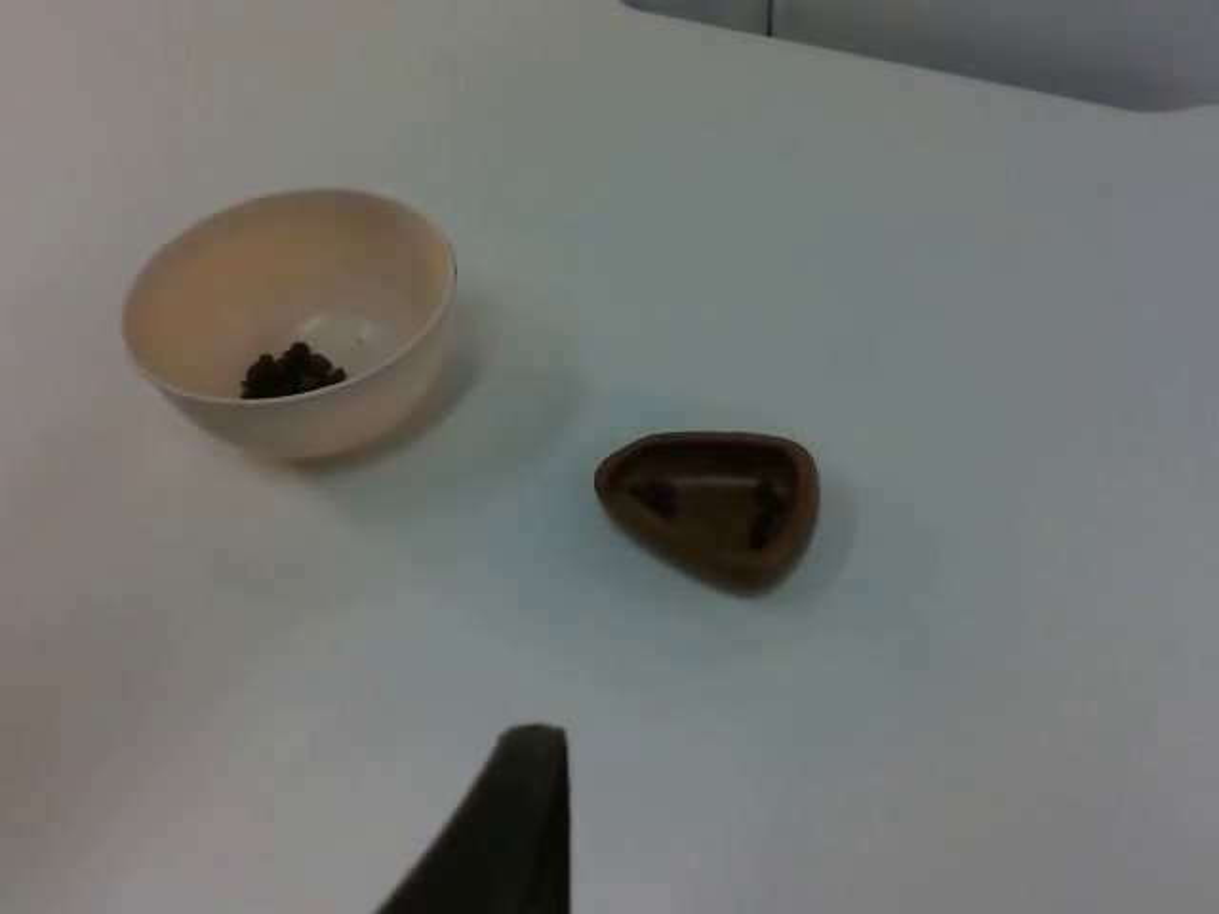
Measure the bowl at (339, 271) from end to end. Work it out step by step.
True size ≈ 14.1 cm
Edges: (124, 324), (446, 324)
Size in the image = 446 − 124 = 322 px
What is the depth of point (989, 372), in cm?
54.9
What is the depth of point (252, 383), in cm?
55.6
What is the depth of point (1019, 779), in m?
0.413
